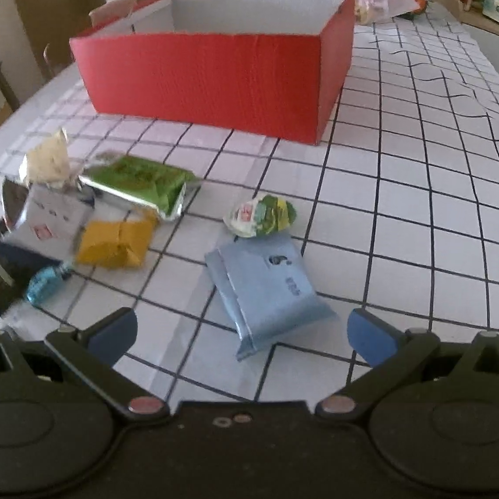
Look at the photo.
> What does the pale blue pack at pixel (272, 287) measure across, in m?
0.05 m
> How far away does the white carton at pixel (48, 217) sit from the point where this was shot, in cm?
22 cm
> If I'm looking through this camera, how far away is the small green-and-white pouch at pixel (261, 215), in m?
0.22 m
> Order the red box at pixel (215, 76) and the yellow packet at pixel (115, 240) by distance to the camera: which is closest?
The yellow packet
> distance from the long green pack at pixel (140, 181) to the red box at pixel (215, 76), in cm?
11 cm
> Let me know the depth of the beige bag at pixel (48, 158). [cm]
26 cm
